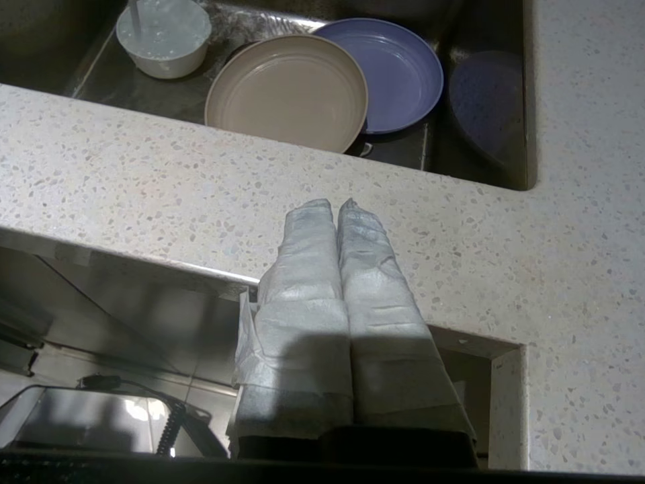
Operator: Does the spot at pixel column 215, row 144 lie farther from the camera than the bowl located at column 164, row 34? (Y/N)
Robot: N
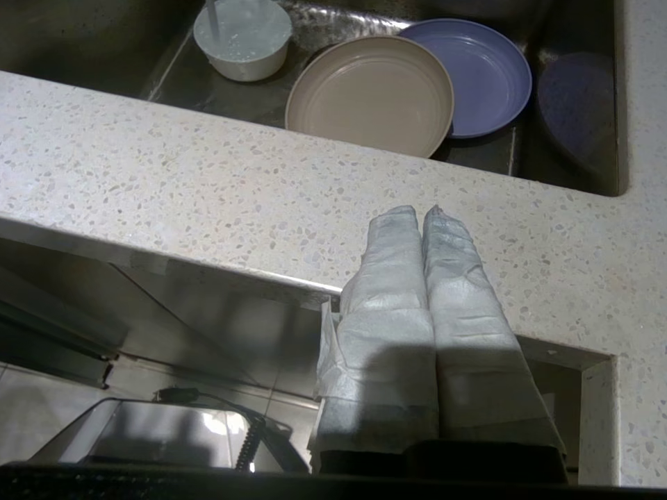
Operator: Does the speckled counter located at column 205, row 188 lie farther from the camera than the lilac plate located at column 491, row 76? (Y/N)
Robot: N
